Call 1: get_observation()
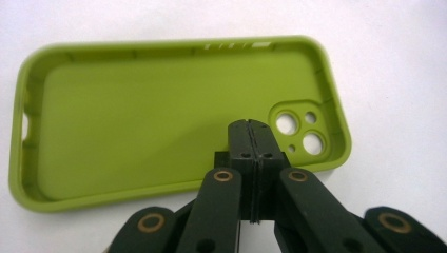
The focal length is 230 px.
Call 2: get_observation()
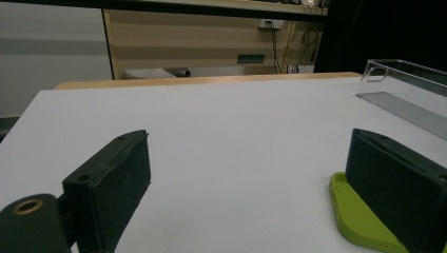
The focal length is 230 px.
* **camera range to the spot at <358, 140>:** 3.5 inches
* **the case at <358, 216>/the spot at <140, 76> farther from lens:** The spot at <140, 76>
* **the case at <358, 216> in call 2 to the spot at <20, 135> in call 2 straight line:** 14.4 inches
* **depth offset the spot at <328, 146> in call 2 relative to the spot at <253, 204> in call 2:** 3.6 inches
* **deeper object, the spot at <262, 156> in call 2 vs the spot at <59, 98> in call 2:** The spot at <59, 98> in call 2
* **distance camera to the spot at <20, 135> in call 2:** 10.3 inches
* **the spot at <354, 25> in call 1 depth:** 6.7 inches
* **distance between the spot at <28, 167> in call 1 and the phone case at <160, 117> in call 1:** 2.4 inches
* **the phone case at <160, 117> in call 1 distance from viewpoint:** 4.7 inches
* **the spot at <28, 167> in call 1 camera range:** 3.9 inches
